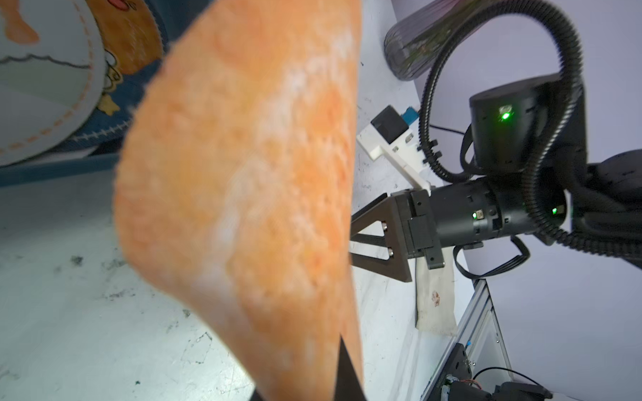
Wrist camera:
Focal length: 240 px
Prompt: How far back from the lens is the spot at column 97, row 217 in inches? Roughly is fine.
Response: About 7 inches.

Prompt: How distant is the spot at column 443, row 395 from the spot at column 97, row 217 in inches? Roughly is fine.
Response: They're about 21 inches apart.

Prompt: Depth of the spot at column 428, row 229 from the viewer in inches? Roughly is fine.
Response: Its depth is about 8 inches.

Prompt: Say which is nearer to the lens: the spot at column 522, row 167 or the spot at column 300, row 321.
Response: Going with the spot at column 300, row 321.

Prompt: What depth does the camera see the spot at column 441, row 367 at in inches? Roughly is fine.
Response: The spot at column 441, row 367 sits about 17 inches away.

Prompt: Check if the spot at column 67, row 31 is closer to camera than the spot at column 443, row 395. Write 1 for yes and 0 for no.
Response: 1

Prompt: Please estimate how far the spot at column 441, row 367 lies from the spot at column 428, row 229. In inches, please. Roughly is fine.
Response: The distance is about 14 inches.

